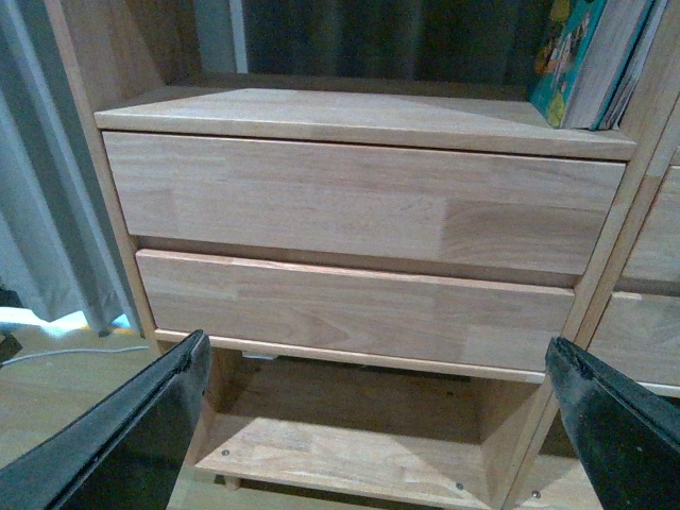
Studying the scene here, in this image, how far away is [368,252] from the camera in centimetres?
48.7

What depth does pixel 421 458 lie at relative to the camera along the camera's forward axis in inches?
32.20

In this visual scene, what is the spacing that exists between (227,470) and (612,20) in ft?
2.845

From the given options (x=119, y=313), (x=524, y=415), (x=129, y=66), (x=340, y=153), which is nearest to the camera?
(x=340, y=153)

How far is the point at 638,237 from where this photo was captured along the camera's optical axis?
438mm

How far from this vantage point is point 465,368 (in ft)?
1.836

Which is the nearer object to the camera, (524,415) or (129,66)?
(129,66)

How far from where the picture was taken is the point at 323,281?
516mm

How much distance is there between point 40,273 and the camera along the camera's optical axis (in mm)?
1181

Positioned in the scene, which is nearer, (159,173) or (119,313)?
(159,173)

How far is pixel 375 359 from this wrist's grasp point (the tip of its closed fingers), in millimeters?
484

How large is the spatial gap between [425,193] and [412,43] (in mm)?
418

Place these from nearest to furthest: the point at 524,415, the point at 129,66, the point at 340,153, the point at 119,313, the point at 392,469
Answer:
the point at 340,153 → the point at 129,66 → the point at 524,415 → the point at 392,469 → the point at 119,313

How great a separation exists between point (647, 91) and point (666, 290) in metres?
0.226

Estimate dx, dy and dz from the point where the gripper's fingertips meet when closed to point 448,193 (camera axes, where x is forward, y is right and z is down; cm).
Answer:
(33.6, 10.4, -8.9)

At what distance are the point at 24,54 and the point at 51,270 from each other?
24.30 inches

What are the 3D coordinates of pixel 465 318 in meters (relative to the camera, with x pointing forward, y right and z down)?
(0.516, 0.154, 0.071)

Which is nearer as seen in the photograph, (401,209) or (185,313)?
(401,209)

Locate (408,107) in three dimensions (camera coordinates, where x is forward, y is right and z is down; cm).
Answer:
(49.8, 8.1, -17.9)

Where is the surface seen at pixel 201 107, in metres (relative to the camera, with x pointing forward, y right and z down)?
(0.480, -0.158, -0.173)

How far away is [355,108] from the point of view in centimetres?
48.8

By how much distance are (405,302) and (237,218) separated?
0.730 ft

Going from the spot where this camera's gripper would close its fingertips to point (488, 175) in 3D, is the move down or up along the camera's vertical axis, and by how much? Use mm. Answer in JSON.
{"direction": "up", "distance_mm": 105}

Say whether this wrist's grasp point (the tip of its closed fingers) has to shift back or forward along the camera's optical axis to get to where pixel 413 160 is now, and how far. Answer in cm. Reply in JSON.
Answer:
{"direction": "forward", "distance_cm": 32.3}

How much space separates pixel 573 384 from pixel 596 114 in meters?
0.417

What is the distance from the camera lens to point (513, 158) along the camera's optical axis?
1.346 ft

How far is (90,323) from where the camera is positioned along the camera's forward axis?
1219mm
